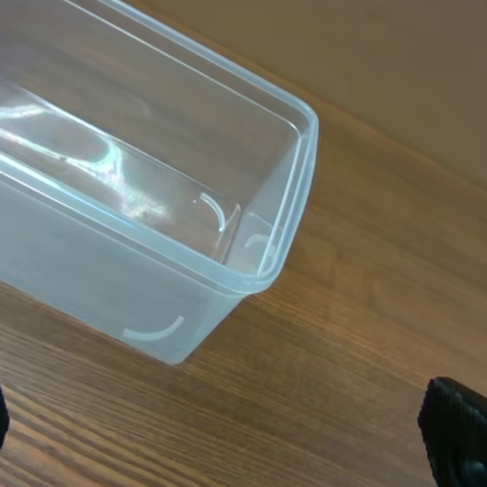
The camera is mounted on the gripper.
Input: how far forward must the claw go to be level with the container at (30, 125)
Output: That'd be 27.0 centimetres.
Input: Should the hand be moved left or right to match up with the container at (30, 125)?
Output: It's left for the container at (30, 125).
